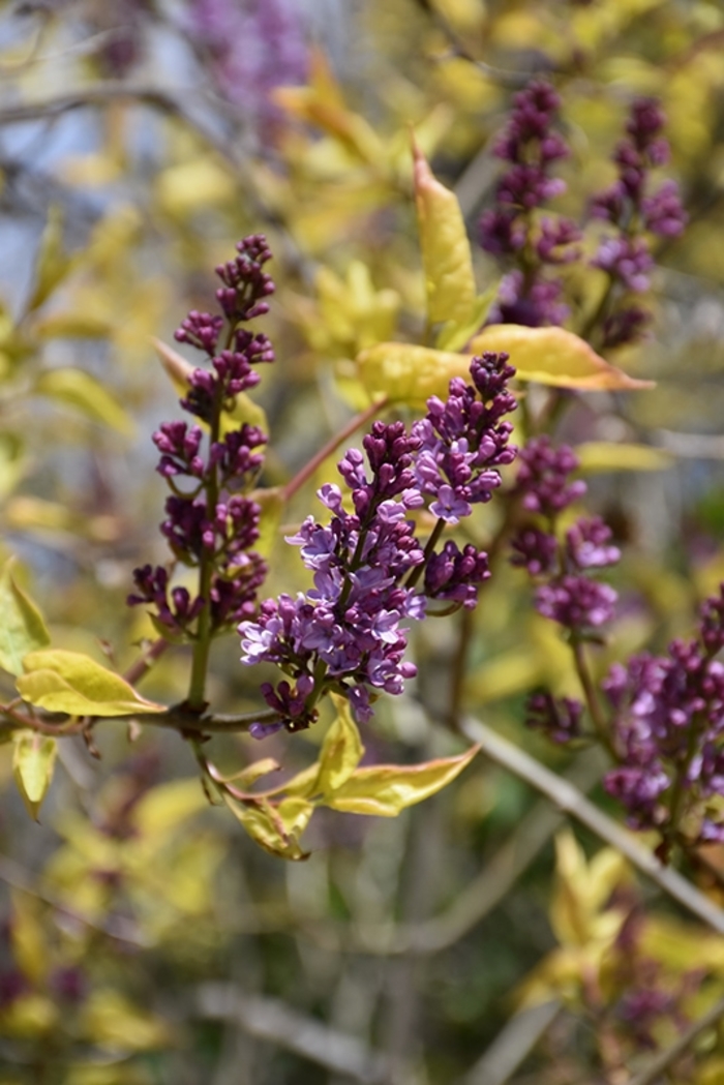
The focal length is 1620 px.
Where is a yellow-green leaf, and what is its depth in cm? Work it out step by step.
Position in the image: (553, 357)
Opposite edges: (478, 335), (650, 388)
Apparent span = sqrt((650 - 478)^2 + (388 - 335)^2) = 180 px
Real span ≈ 4.3 cm
Depth = focal length * real span / apparent span = 1620 * 4.3 / 180 = 38.7 cm
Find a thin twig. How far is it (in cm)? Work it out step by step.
Position in the image: (331, 447)
Opposite edges: (281, 494), (386, 396)
Apparent span = sqrt((386 - 281)^2 + (494 - 396)^2) = 144 px
Real span ≈ 3.6 cm
Depth = focal length * real span / apparent span = 1620 * 3.6 / 144 = 40.5 cm
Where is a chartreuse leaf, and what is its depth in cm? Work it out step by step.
Position in the image: (443, 248)
Opposite edges: (413, 142), (471, 333)
Apparent span = sqrt((471 - 413)^2 + (333 - 142)^2) = 200 px
Real span ≈ 5.0 cm
Depth = focal length * real span / apparent span = 1620 * 5.0 / 200 = 40.5 cm
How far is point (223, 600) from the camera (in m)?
0.374
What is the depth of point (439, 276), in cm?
41.1
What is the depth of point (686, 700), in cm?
40.5
